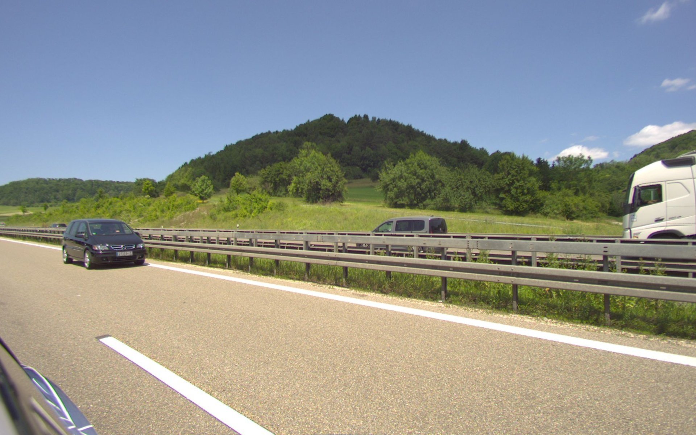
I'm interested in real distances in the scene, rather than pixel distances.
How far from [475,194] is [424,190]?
10.2 m

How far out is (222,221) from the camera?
186 feet

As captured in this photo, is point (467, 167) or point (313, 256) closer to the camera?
point (313, 256)

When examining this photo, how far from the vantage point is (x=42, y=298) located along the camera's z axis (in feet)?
23.9

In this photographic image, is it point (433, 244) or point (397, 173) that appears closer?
point (433, 244)

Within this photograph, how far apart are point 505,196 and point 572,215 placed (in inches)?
391

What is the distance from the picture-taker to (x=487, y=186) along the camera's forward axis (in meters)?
60.6

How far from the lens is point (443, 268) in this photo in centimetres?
685

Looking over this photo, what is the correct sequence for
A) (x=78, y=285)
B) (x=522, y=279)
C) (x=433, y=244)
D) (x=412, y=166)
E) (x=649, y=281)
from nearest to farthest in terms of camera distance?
1. (x=649, y=281)
2. (x=522, y=279)
3. (x=433, y=244)
4. (x=78, y=285)
5. (x=412, y=166)

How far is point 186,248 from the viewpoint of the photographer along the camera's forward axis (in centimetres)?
1359

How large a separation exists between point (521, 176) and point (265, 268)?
56420 millimetres

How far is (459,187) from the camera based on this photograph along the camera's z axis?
203ft

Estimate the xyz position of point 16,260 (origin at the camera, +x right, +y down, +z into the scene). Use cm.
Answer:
(-1384, 182, 1538)

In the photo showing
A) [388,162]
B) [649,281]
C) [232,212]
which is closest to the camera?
[649,281]

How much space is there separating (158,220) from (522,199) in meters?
65.9

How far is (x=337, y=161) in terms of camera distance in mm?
71518

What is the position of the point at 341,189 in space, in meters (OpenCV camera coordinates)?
(-0.18, -5.10, 71.19)

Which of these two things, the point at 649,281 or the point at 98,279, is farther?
the point at 98,279

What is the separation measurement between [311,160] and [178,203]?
1167 inches

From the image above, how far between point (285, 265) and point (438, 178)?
6135 centimetres

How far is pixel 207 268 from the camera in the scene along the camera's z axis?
12.6m

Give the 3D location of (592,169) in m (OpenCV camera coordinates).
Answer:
(41.07, -7.56, 59.51)

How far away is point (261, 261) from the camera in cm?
1210
